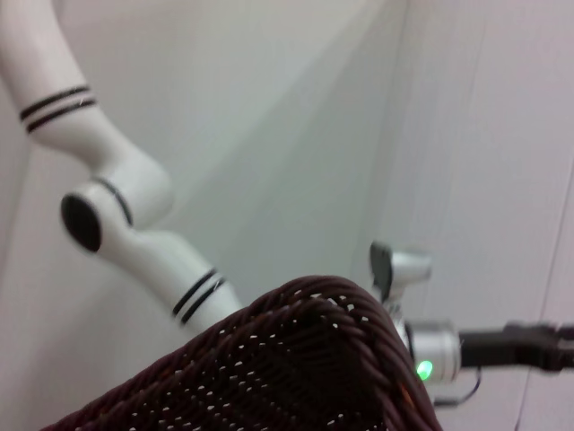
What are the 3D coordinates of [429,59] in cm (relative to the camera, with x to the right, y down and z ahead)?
(24.2, -28.0, 97.4)

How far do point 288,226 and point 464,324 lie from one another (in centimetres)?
34.2

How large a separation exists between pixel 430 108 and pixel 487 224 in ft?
0.774

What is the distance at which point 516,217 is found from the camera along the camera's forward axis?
0.819 metres

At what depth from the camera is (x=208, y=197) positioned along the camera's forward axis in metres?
0.958

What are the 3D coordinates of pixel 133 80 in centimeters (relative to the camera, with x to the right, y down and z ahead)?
(-27.1, -23.1, 92.7)

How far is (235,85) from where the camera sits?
0.963m

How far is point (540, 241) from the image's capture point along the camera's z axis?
2.593 ft

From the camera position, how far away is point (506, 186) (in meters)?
0.837

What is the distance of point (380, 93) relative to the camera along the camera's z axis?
1015 mm

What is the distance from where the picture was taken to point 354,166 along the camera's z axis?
1.005m

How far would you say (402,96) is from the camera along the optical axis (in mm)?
994

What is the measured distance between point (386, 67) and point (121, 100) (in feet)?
1.572

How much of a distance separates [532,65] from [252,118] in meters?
0.463

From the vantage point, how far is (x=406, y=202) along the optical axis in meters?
0.940

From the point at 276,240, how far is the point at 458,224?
0.315 m

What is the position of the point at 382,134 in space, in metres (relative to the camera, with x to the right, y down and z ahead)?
(0.166, -0.153, 1.007)

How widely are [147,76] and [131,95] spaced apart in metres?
0.042
